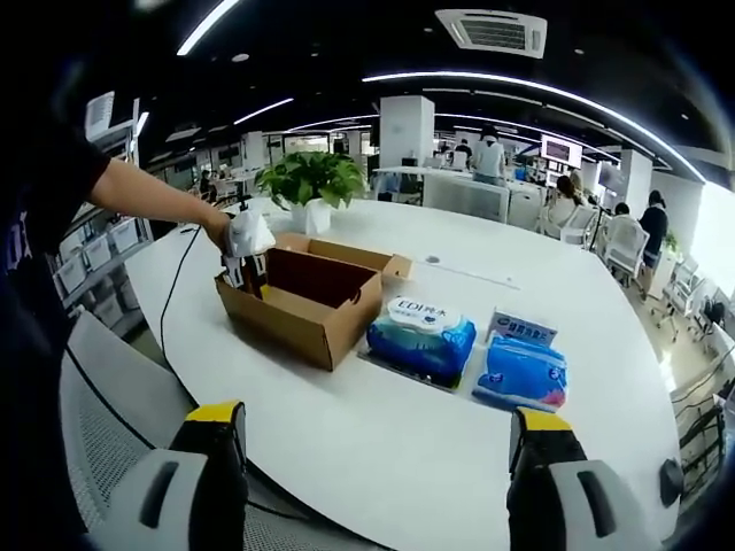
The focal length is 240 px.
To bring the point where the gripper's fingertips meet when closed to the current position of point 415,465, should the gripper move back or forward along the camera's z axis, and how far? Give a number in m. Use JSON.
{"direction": "forward", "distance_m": 0.092}

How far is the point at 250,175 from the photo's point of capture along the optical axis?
15.967 ft

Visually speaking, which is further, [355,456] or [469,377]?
[469,377]

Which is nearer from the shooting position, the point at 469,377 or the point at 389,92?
the point at 469,377

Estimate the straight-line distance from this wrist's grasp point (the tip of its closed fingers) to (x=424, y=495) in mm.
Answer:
169

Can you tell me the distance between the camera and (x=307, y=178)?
0.694m

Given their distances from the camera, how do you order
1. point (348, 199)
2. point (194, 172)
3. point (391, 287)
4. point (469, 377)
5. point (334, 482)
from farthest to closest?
1. point (194, 172)
2. point (348, 199)
3. point (391, 287)
4. point (469, 377)
5. point (334, 482)

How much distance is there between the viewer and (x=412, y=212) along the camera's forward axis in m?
1.067

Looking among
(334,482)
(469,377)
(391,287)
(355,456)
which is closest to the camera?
(334,482)

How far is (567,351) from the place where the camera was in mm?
343

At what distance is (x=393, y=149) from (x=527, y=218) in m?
3.590

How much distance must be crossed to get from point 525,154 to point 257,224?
6.570m

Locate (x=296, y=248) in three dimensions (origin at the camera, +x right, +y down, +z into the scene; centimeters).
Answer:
(-21.5, -12.4, 60.0)

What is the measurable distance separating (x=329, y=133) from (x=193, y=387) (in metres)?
6.530

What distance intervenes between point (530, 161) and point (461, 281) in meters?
5.965

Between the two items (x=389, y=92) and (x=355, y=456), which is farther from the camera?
(x=389, y=92)

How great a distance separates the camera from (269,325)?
35.6cm

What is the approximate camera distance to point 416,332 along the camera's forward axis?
318 millimetres

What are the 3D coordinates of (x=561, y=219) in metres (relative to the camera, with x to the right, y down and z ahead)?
(1.815, -0.763, 1.844)

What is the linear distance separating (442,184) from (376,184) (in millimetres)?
3455

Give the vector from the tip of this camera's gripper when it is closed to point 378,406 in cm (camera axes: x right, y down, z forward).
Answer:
(-1.3, 8.7, 16.1)

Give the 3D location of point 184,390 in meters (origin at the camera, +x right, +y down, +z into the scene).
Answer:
(-0.317, 0.154, 0.278)

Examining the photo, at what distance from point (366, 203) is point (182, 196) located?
1045mm

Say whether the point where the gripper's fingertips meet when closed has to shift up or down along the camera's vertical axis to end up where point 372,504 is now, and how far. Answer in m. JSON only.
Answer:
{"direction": "down", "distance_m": 0.158}

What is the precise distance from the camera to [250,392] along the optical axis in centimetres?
29.4

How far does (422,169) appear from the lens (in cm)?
358.5

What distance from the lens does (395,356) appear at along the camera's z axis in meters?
0.341
